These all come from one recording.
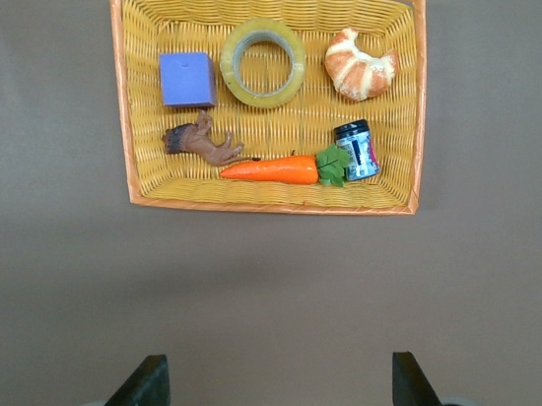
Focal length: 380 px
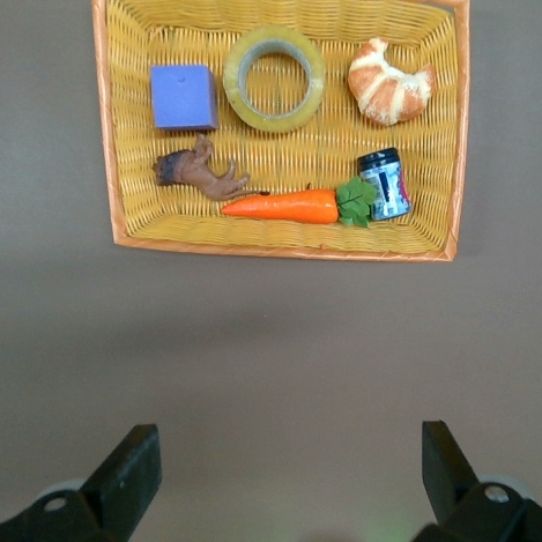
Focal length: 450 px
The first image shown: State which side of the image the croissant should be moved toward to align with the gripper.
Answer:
left
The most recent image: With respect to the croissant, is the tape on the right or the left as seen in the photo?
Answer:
left
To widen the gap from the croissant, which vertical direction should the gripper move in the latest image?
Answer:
down
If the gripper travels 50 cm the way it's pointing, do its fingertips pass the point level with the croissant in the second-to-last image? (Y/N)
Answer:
Y
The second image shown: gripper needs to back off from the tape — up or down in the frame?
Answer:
down
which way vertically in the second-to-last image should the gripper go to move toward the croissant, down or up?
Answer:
up
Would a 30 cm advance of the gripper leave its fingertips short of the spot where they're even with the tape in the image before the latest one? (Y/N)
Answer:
Y
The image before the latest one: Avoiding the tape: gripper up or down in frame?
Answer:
down
